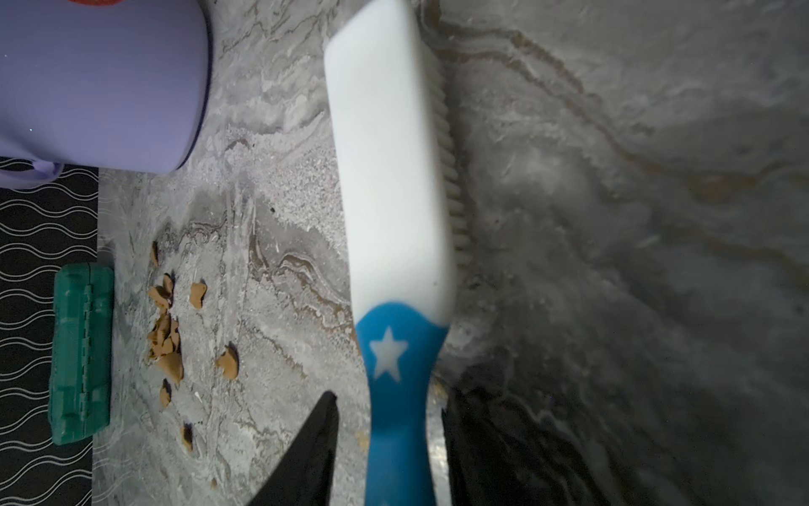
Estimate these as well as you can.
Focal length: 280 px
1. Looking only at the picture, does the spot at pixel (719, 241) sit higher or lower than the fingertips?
higher
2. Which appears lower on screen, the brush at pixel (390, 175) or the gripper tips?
the gripper tips
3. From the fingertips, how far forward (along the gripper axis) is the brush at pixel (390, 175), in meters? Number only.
0.018
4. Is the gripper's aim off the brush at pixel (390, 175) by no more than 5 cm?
no
